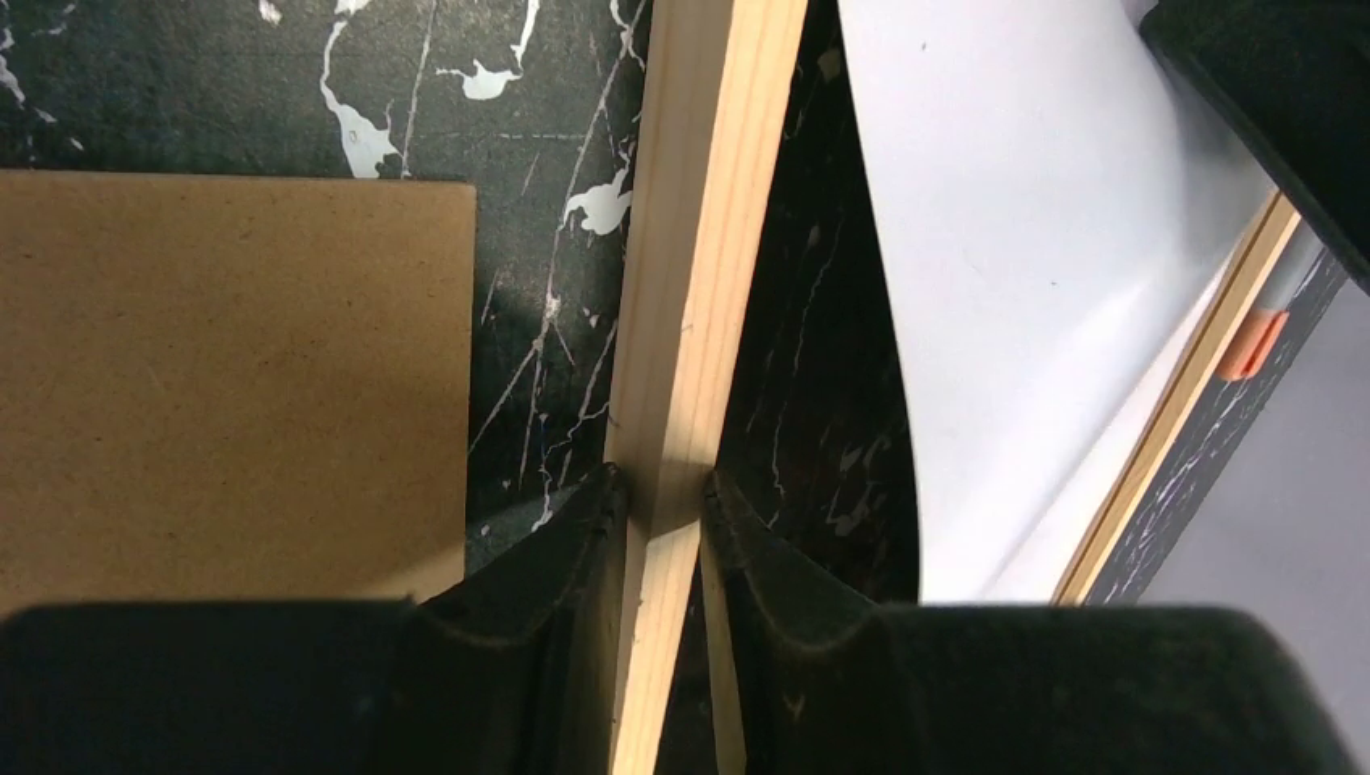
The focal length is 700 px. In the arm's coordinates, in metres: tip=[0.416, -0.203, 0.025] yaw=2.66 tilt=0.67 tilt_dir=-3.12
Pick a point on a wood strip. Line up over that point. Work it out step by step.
Wood strip: pixel (726, 41)
Spot straight below the gripper: (661, 477)
Error right in the image ≈ 0.008 m
Error up in the image ≈ 0.083 m
Image right, in the arm's axes = (cos(yaw), sin(yaw)) = (cos(2.66), sin(2.66)) = (-0.886, 0.463)
Image up, in the arm's axes = (-sin(yaw), cos(yaw)) = (-0.463, -0.886)
Move = error right · image right + error up · image up = 0.008 · (-0.886, 0.463) + 0.083 · (-0.463, -0.886) = (-0.046, -0.070) m
Goal = tip + move = (0.416, -0.203) + (-0.046, -0.070) = (0.370, -0.273) m
Distance to move = √((-0.046)² + (-0.070)²) = 0.084 m
Lined up already (within 0.02 m)? 0.084 ≥ 0.02, so no
